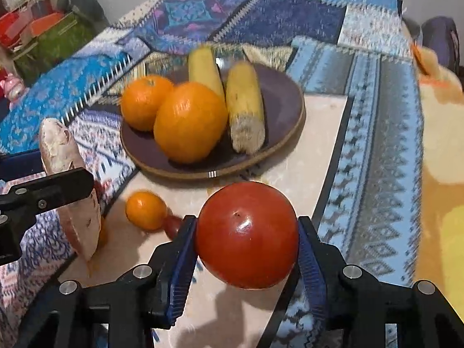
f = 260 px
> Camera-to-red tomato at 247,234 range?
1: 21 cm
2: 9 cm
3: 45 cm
2
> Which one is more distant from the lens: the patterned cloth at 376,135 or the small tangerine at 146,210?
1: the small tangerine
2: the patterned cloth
2
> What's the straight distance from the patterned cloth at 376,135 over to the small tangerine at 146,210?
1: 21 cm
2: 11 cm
1
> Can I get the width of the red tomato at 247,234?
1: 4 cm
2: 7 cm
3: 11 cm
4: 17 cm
1
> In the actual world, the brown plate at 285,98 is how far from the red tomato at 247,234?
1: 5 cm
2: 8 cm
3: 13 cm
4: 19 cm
4
